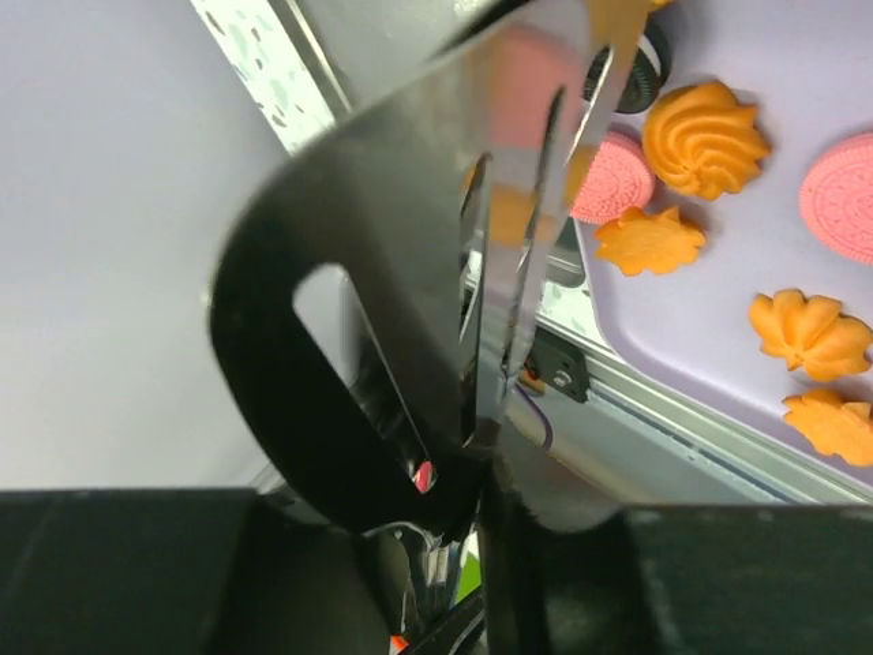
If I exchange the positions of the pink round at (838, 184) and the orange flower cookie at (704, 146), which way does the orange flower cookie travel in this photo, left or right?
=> Right
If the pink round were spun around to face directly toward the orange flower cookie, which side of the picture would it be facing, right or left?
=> Left
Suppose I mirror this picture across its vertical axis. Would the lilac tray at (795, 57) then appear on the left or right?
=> Left
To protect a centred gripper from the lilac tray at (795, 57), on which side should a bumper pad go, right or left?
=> Right
